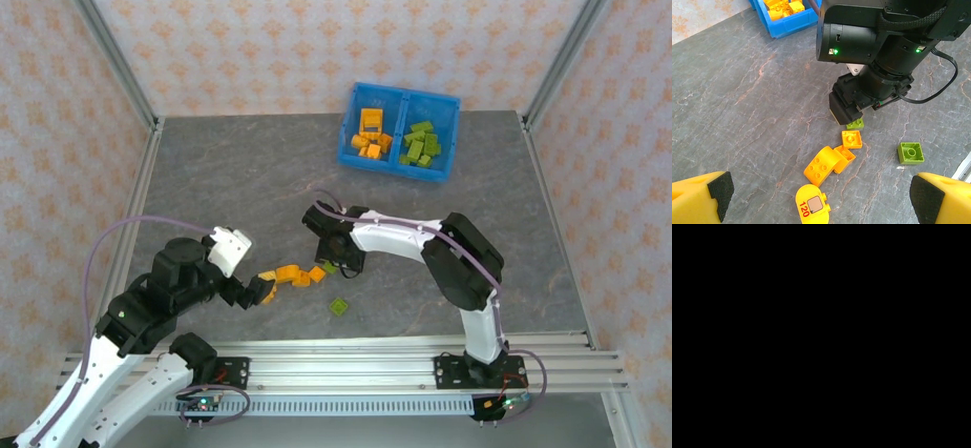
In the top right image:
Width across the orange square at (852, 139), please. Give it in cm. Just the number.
3.4
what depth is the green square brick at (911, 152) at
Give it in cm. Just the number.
30.8
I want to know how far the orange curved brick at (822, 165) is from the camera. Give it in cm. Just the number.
27.9
